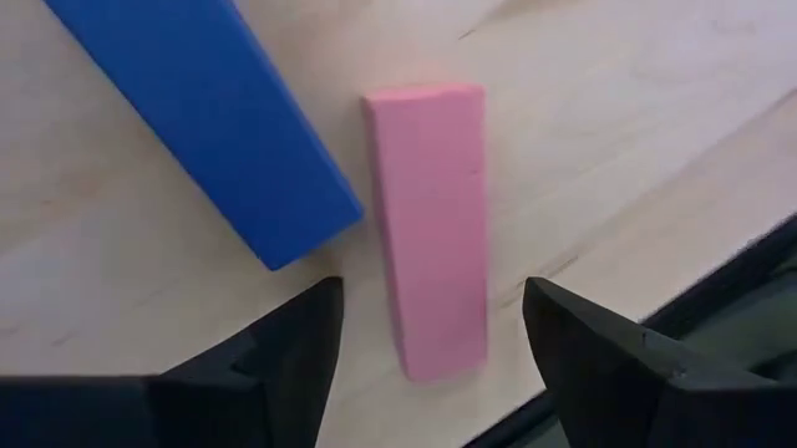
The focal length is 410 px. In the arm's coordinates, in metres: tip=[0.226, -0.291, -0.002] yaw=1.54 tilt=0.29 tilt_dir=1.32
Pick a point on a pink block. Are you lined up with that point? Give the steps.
Pink block: pixel (430, 224)
Going straight down, the gripper lands at: (438, 297)
Gap right in the picture ≈ -0.005 m
Gap up in the picture ≈ 0.023 m
Picture right, in the arm's axes = (cos(yaw), sin(yaw)) = (cos(1.54), sin(1.54)) = (0.031, 1.000)
Picture up, in the arm's axes = (-sin(yaw), cos(yaw)) = (-1.000, 0.031)
Move = gap right × picture right + gap up × picture up = -0.005 × (0.031, 1.000) + 0.023 × (-1.000, 0.031) = (-0.023, -0.004) m
Goal = tip + move = (0.226, -0.291) + (-0.023, -0.004) = (0.203, -0.295) m
Length of the move = √((-0.023)² + (-0.004)²) = 0.023 m
Lined up (within 0.02 m)? 0.023 ≥ 0.02, so no
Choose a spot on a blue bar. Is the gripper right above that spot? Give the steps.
Blue bar: pixel (206, 118)
Going straight down, the gripper lands at: (438, 297)
Gap right in the picture ≈ -0.049 m
Gap up in the picture ≈ 0.051 m
Picture right, in the arm's axes = (cos(yaw), sin(yaw)) = (cos(1.54), sin(1.54)) = (0.031, 1.000)
Picture up, in the arm's axes = (-sin(yaw), cos(yaw)) = (-1.000, 0.031)
Move = gap right × picture right + gap up × picture up = -0.049 × (0.031, 1.000) + 0.051 × (-1.000, 0.031) = (-0.053, -0.047) m
Goal = tip + move = (0.226, -0.291) + (-0.053, -0.047) = (0.173, -0.338) m
Length of the move = √((-0.053)² + (-0.047)²) = 0.071 m
Lined up (within 0.02 m)? 0.071 ≥ 0.02, so no
